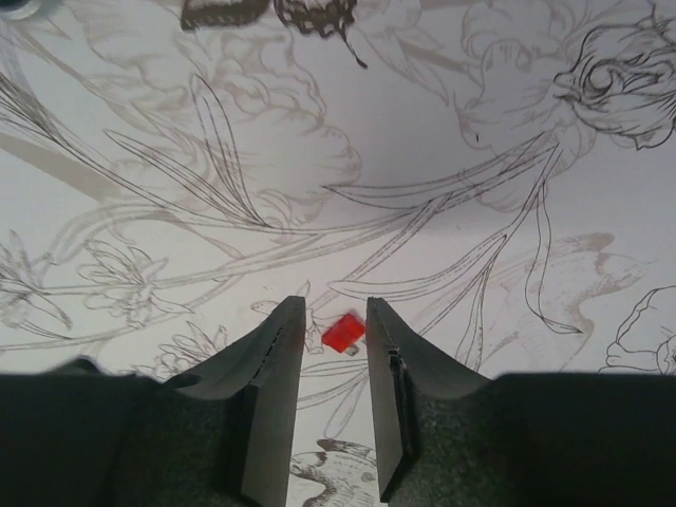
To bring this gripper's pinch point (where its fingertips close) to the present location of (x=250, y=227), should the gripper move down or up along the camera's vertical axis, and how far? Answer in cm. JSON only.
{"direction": "up", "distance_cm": 3.0}

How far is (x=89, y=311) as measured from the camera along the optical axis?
19.2cm

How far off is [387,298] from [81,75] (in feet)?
0.490

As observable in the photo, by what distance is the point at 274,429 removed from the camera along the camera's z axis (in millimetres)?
83

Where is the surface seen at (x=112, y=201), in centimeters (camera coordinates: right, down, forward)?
(-9.5, -2.3, 17.1)

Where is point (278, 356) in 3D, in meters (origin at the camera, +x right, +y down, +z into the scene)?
(-0.014, 0.022, 0.089)

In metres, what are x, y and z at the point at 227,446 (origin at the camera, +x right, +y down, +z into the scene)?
(-0.015, 0.025, 0.055)

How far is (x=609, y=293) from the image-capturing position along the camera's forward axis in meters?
0.188

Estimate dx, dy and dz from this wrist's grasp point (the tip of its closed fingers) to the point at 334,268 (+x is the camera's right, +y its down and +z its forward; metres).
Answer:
(0.003, -0.012, 0.034)

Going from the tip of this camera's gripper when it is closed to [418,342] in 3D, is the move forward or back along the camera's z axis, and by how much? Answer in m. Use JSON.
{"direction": "back", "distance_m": 0.050}

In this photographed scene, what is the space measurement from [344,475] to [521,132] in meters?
0.202

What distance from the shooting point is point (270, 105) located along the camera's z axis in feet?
0.510

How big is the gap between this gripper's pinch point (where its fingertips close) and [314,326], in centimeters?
5.0

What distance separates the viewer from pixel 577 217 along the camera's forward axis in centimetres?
17.4

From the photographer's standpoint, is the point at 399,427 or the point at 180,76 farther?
the point at 180,76

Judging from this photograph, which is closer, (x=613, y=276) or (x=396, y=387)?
(x=396, y=387)

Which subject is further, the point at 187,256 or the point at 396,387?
the point at 187,256

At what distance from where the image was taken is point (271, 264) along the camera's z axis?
0.182 metres

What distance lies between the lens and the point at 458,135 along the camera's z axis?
0.525 ft

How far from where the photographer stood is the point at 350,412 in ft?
0.713

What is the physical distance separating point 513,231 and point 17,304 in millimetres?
227

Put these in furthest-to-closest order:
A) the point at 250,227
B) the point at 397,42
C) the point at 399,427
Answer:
1. the point at 250,227
2. the point at 397,42
3. the point at 399,427

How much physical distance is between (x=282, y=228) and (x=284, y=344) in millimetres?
86

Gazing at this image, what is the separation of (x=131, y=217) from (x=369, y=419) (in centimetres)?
15.3

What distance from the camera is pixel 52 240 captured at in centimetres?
17.8

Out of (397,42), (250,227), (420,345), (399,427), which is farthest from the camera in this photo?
(250,227)

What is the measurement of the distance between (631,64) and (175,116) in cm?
17.0
